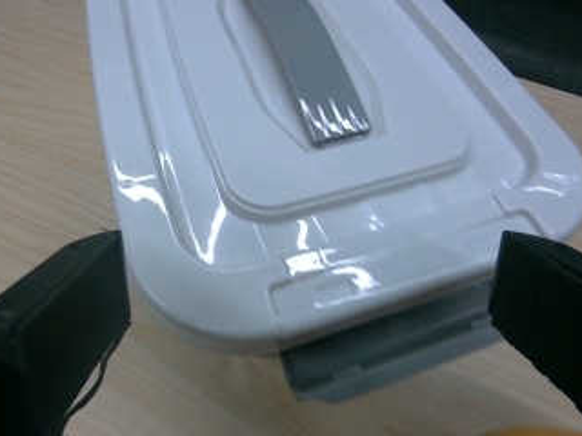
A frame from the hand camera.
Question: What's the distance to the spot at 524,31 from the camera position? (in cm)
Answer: Its depth is about 153 centimetres.

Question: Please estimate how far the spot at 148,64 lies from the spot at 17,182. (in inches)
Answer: Close to 8 inches.

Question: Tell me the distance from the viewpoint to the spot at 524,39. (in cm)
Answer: Maybe 151 centimetres.

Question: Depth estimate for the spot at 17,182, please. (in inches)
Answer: I'd estimate 11 inches.

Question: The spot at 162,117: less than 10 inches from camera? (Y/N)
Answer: Y

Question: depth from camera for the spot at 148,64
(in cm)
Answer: Maybe 16 centimetres.

